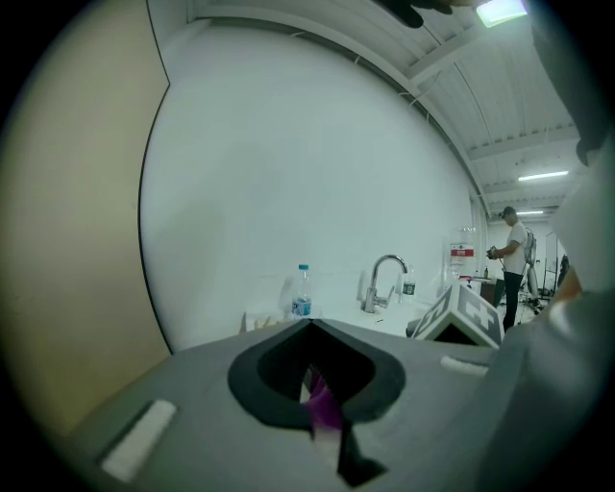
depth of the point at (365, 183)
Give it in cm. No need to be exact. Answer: 67 centimetres
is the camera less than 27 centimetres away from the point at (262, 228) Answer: no
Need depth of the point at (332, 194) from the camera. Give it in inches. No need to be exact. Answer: 23 inches
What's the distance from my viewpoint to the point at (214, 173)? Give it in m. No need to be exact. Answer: 0.42 metres
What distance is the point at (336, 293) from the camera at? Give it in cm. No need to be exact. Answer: 59 centimetres
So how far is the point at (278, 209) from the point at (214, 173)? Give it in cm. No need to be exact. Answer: 26 centimetres
